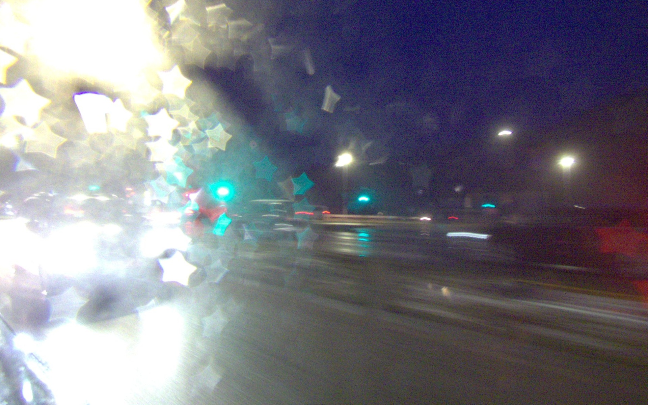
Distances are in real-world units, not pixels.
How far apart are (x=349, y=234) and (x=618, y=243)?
11720 millimetres

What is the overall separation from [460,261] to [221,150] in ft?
76.3

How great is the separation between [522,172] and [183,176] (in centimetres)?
2964

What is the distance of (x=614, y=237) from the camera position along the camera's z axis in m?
6.39

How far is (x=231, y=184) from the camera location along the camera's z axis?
28333 millimetres

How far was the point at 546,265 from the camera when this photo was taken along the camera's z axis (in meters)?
7.24

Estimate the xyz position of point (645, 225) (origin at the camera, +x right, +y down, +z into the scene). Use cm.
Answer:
(597, 43, 616)

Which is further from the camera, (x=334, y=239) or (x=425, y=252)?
(x=334, y=239)

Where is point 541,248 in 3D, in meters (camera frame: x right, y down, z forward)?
(4.74, 0.97, 7.18)

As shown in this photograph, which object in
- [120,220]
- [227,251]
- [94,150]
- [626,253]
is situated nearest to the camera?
[626,253]

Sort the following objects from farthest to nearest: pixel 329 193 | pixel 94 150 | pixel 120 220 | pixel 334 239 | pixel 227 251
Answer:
pixel 94 150 → pixel 329 193 → pixel 334 239 → pixel 227 251 → pixel 120 220

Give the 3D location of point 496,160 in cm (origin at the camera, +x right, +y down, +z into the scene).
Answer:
(1585, -355, 3000)

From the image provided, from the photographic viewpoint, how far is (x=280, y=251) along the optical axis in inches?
383

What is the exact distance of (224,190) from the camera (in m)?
28.1

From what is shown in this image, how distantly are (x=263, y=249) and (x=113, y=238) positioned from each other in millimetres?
4538

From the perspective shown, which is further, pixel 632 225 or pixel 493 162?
pixel 493 162

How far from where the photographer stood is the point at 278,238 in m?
13.3

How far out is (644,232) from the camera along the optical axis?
6.14 meters

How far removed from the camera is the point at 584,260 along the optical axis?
6632 mm

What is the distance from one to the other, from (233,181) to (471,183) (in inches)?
850

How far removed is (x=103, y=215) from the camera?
837 cm

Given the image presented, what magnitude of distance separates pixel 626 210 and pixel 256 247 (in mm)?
9026
